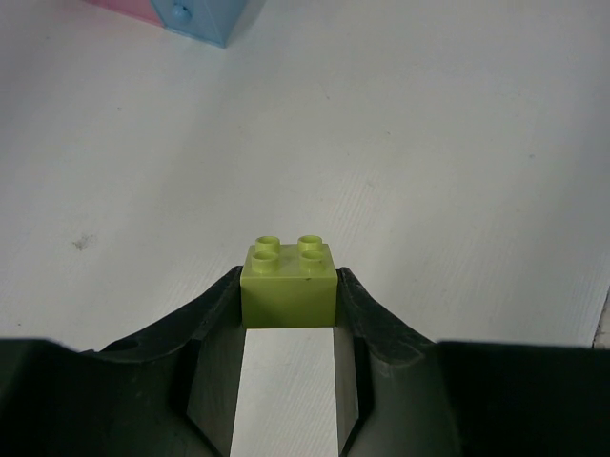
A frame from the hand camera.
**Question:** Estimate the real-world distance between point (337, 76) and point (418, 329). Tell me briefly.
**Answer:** The Euclidean distance from point (337, 76) to point (418, 329) measures 250 mm.

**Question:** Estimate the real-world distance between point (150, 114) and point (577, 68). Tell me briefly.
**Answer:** The Euclidean distance from point (150, 114) to point (577, 68) measures 418 mm.

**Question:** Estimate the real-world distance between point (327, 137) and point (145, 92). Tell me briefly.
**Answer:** The Euclidean distance from point (327, 137) to point (145, 92) measures 193 mm.

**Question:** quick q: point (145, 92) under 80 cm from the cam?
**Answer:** Yep.

